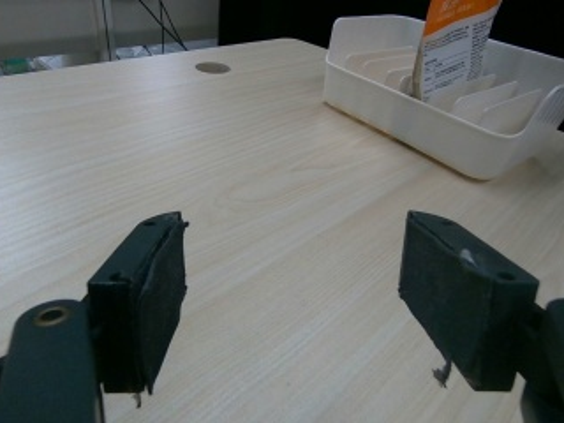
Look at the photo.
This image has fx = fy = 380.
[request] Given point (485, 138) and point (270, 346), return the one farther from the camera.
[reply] point (485, 138)
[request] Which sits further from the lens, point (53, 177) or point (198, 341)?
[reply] point (53, 177)
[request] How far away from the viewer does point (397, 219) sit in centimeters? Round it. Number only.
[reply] 30
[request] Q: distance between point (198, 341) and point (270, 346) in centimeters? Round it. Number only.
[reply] 4
